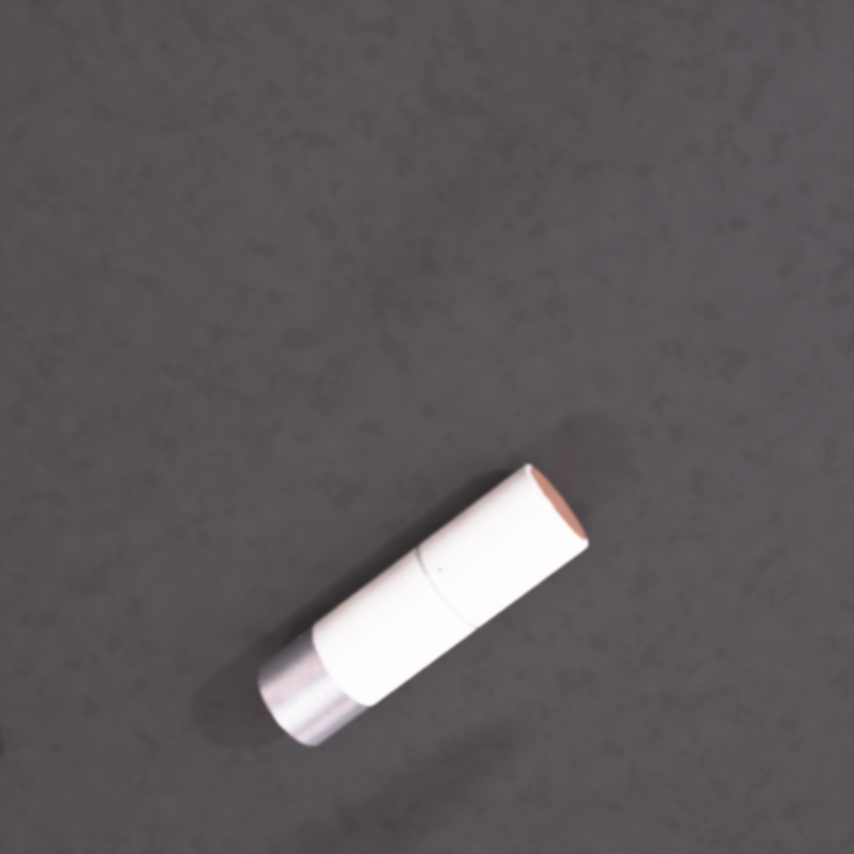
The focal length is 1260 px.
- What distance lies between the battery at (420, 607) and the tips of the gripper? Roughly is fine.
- 4 cm
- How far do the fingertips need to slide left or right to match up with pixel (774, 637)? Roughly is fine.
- Right by 4 cm
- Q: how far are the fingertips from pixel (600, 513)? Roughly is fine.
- 6 cm
